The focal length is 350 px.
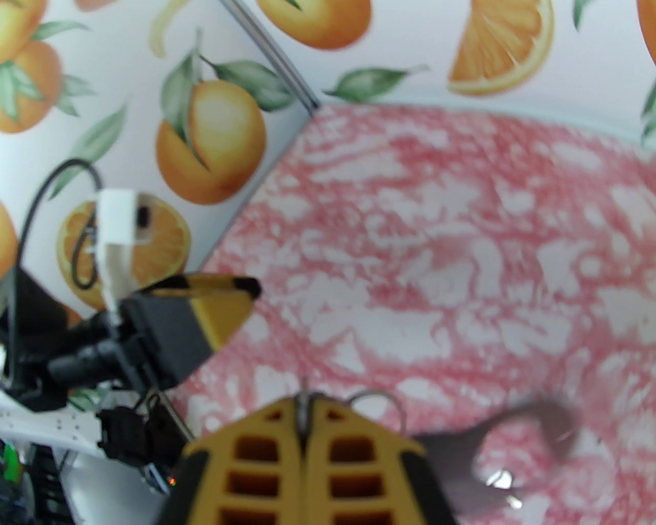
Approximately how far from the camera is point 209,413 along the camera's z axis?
47.1 centimetres

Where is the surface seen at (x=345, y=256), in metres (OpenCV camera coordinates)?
(0.054, 0.012, 0.494)

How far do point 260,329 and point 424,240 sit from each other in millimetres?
272

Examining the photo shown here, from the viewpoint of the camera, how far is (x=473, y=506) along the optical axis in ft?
0.749

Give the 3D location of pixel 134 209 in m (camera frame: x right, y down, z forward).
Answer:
(-0.121, -0.026, 0.214)

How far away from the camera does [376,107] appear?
0.646 m

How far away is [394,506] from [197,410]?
1.738 ft

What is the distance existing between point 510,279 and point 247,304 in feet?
0.989

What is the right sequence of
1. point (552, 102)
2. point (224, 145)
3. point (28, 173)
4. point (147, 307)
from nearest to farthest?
point (147, 307), point (552, 102), point (28, 173), point (224, 145)

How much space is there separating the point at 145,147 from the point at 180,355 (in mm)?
554

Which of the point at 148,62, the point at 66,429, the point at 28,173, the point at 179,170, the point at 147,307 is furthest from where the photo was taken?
the point at 179,170

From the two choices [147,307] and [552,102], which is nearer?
[147,307]

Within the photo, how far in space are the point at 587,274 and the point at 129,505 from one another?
2.746 feet

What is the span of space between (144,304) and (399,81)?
2.001 ft

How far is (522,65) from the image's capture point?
0.378 meters

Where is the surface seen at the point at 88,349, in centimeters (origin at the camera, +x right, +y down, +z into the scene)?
(-16.5, 7.7, 20.8)

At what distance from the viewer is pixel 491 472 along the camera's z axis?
0.241 metres

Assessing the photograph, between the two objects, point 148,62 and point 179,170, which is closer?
point 148,62

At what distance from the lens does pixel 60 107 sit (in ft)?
1.491

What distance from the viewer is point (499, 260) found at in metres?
0.359

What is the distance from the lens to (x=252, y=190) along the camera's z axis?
31.76 inches

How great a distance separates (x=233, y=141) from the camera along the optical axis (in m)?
0.734

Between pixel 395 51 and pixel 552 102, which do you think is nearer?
pixel 552 102
